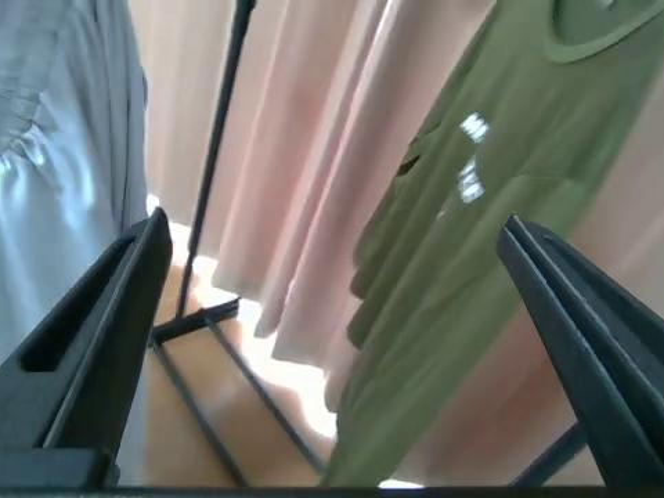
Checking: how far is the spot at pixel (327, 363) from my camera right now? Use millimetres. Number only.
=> 1072
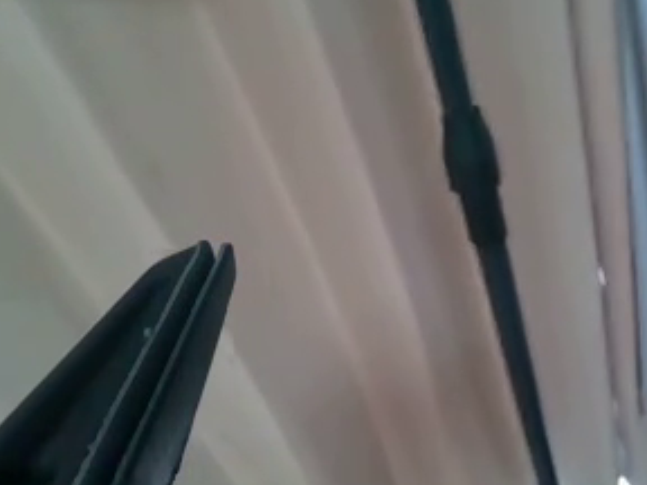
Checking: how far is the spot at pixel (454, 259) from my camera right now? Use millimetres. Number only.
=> 759
